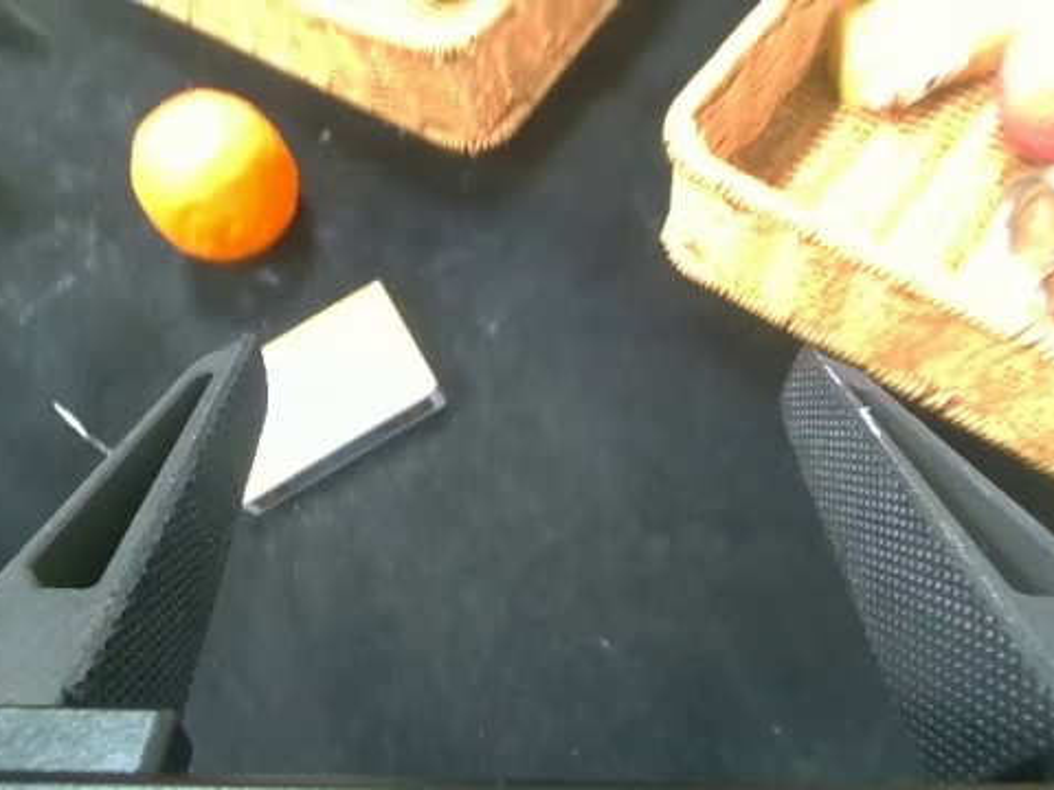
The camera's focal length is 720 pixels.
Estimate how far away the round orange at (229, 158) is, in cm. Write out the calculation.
Actual span ≈ 7.1 cm
Endpoints: (158, 230), (268, 120)
Span in the image = √((268 - 158)² + (230 - 120)²) = 156 px
Depth = focal length · actual span / span in the image = 720 · 7.1 / 156 = 32.8 cm
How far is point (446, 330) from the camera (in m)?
0.322
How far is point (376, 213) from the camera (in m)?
0.357
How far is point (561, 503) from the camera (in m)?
0.281
